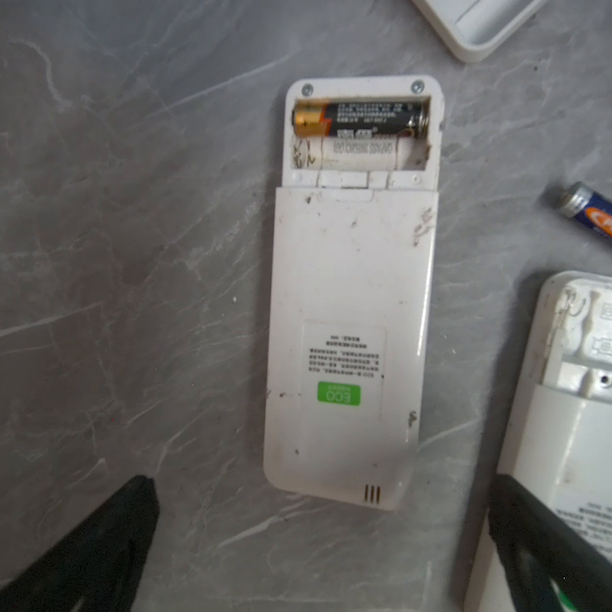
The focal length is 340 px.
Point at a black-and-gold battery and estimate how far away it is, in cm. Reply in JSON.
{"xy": [384, 118], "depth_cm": 11.3}
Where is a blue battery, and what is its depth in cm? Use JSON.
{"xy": [585, 205], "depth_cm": 10.7}
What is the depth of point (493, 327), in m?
0.123
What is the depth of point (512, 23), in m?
0.107
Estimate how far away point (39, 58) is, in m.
0.152
